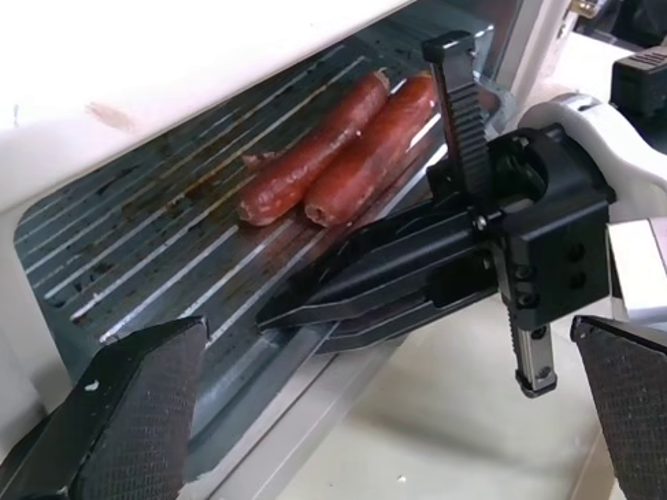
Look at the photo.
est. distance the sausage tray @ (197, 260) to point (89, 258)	0.038 meters
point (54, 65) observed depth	0.070 meters
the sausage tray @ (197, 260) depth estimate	0.194 meters
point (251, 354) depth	0.172 meters
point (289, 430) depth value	0.206 meters
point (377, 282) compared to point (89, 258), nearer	point (377, 282)
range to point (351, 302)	0.161 meters
